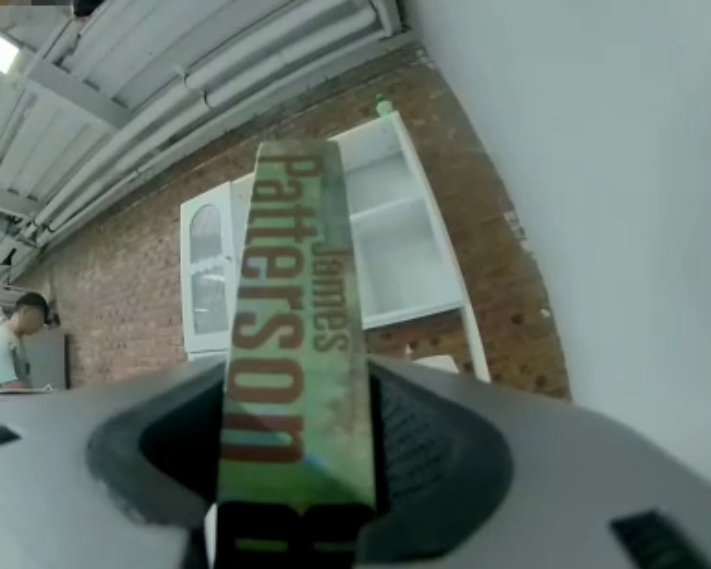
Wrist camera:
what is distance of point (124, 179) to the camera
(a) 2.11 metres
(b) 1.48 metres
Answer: (b) 1.48 metres
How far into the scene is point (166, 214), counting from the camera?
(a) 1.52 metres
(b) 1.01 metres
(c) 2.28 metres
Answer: (a) 1.52 metres
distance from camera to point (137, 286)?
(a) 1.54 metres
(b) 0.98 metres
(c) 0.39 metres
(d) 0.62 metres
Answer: (a) 1.54 metres
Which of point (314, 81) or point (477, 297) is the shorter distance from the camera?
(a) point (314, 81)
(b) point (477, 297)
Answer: (b) point (477, 297)
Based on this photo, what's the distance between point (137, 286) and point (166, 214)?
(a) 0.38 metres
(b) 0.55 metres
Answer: (b) 0.55 metres
